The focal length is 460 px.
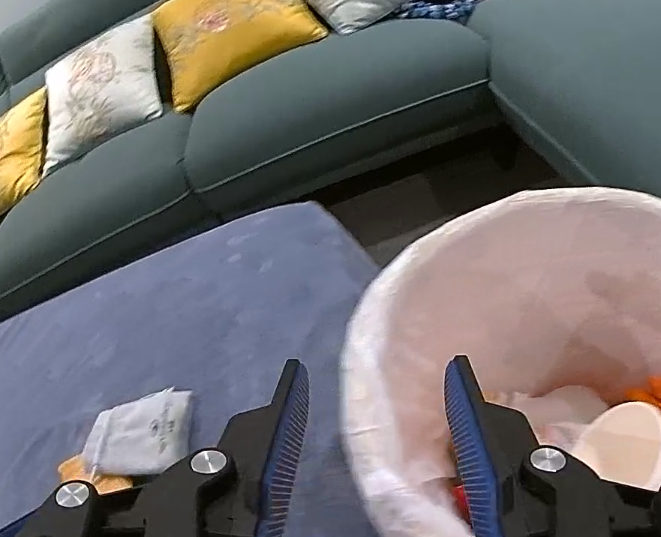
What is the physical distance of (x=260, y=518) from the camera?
73mm

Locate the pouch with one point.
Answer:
[145,426]

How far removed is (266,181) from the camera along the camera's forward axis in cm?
96.6

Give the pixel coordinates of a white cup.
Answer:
(621, 441)

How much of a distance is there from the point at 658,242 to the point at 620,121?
1.285ft

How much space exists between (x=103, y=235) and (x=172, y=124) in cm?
32.6

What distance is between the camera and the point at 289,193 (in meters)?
1.01

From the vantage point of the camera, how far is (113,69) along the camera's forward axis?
1131 millimetres

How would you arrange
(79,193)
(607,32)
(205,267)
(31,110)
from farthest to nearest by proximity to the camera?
(31,110), (79,193), (607,32), (205,267)

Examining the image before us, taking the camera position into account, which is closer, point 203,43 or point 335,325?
point 335,325

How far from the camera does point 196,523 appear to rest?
67mm

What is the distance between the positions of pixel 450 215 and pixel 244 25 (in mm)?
717

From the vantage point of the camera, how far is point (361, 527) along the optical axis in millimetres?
250

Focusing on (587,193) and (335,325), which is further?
(335,325)

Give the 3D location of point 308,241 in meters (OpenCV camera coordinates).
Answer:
(-0.022, -0.027, 0.468)

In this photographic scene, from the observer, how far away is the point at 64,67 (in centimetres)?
118.5

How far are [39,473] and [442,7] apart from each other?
1.20 metres

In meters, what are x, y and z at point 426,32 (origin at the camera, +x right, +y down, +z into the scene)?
(0.207, -0.531, 0.936)

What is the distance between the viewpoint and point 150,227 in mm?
986

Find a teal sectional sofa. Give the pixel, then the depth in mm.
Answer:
(374, 115), 909 mm
